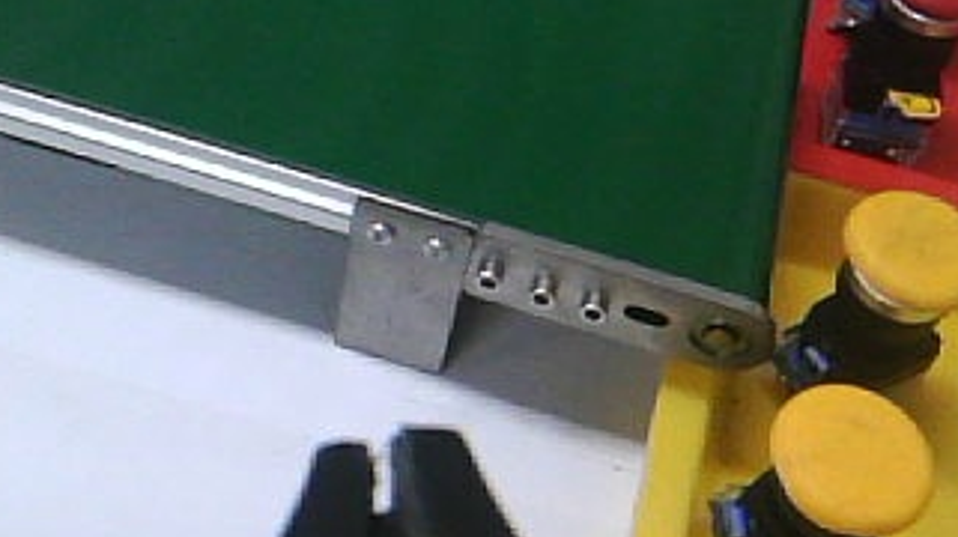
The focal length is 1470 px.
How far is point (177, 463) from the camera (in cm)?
40.7
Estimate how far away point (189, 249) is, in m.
0.455
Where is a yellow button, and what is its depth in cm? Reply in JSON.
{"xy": [852, 454], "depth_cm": 34.4}
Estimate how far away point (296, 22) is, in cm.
42.5
